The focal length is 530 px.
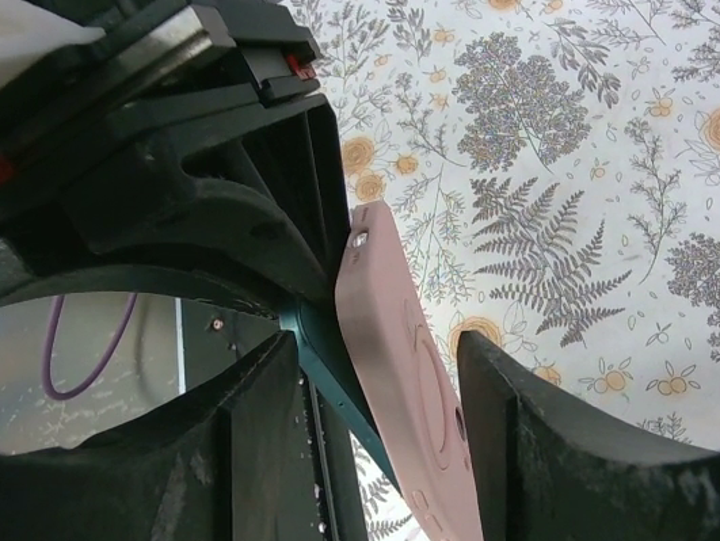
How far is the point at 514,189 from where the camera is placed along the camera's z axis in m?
0.42

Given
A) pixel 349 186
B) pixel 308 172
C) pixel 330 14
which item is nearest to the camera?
pixel 308 172

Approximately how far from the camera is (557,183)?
40.6cm

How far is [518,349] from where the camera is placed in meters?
0.38

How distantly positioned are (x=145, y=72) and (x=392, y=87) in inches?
17.85

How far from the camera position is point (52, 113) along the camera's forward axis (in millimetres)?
88

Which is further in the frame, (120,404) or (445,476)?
(120,404)

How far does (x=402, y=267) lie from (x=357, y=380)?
0.153 ft

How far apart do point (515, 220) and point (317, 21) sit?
1.126ft

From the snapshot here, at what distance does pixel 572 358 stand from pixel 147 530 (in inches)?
13.61

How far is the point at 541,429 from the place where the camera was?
7.8cm

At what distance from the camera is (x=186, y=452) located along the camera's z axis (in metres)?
0.07

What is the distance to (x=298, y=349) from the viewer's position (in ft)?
0.52

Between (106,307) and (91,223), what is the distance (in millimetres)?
540

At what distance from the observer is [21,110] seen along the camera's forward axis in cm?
8.5

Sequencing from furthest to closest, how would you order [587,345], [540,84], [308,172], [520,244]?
1. [540,84]
2. [520,244]
3. [587,345]
4. [308,172]

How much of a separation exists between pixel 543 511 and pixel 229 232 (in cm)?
8.4

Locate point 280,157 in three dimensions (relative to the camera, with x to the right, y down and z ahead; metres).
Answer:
(-0.023, -0.033, 0.156)

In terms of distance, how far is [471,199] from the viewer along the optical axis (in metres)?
0.43

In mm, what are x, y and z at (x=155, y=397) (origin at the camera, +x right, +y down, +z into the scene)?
(-193, 120, 505)

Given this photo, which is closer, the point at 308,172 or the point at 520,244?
the point at 308,172

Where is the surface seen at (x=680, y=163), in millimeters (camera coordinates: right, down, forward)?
(230, -77, 371)
